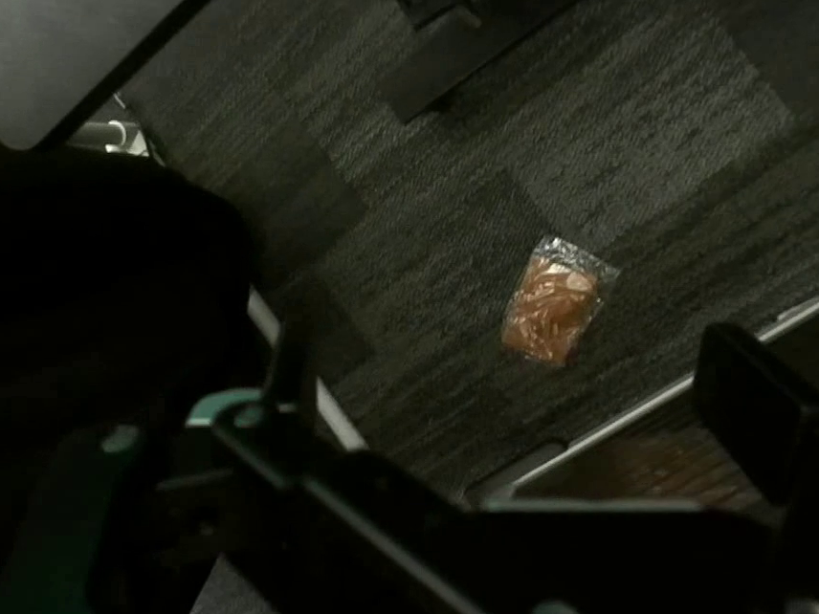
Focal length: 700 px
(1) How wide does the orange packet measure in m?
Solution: Approx. 0.125 metres.
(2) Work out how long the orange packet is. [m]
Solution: Approx. 0.190 metres.
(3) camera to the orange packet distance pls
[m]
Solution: Approx. 1.085 metres.
